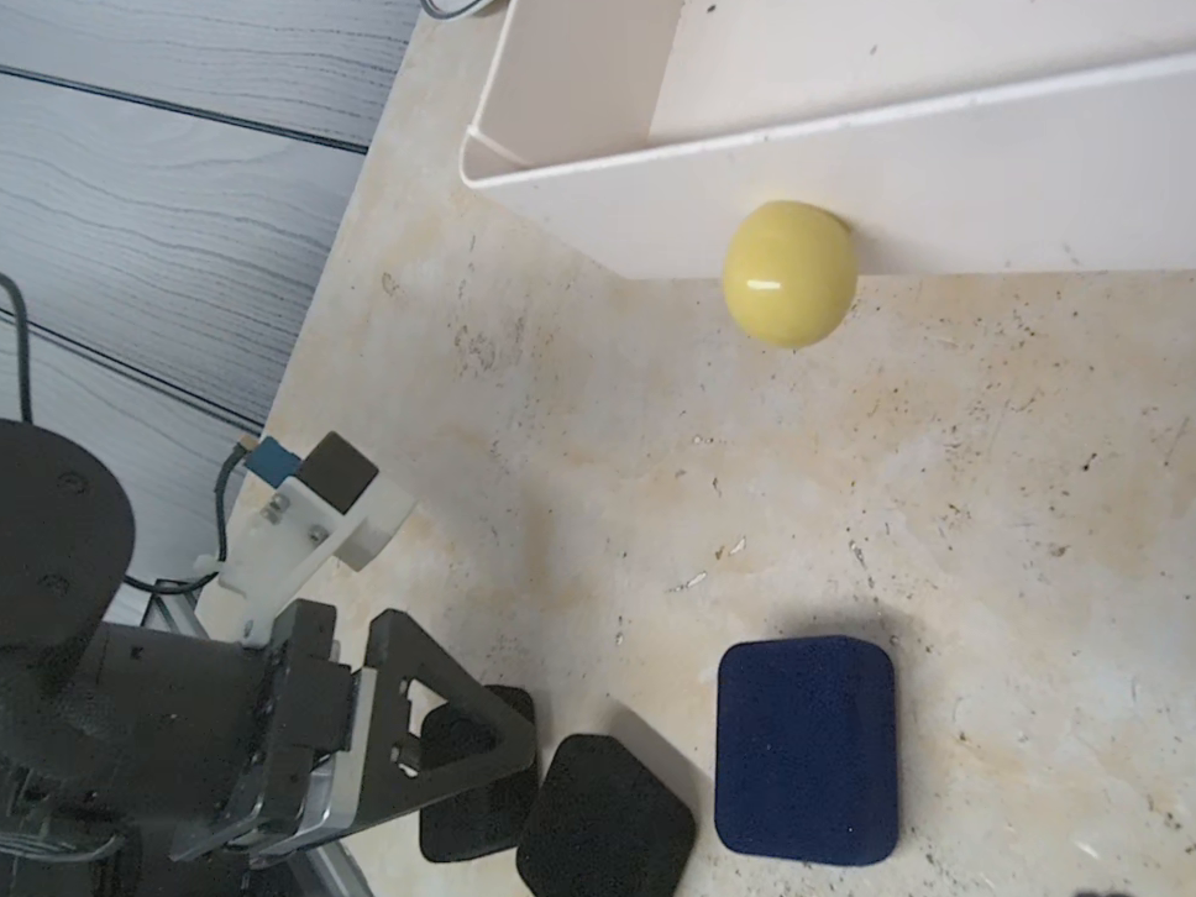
Would the yellow knob be right of centre in a horizontally flipped copy of this image?
no
Of right or left, which half of the picture lacks the yellow knob?
left
